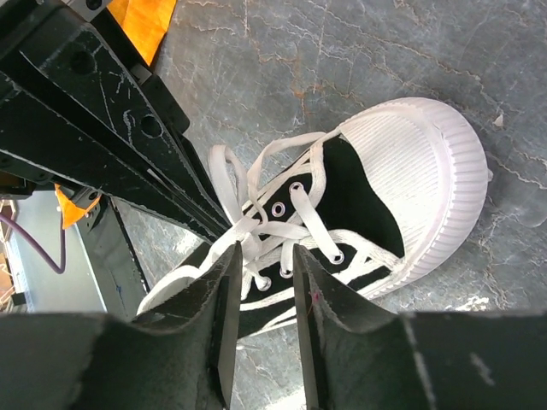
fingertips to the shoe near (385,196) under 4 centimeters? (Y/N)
N
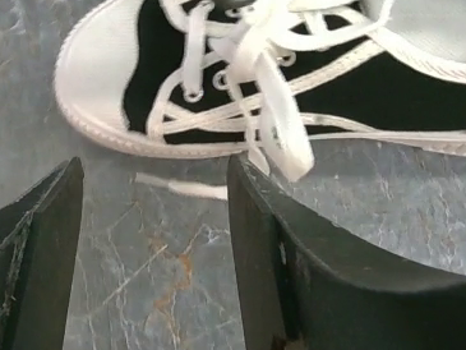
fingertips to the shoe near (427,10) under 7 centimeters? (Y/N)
N
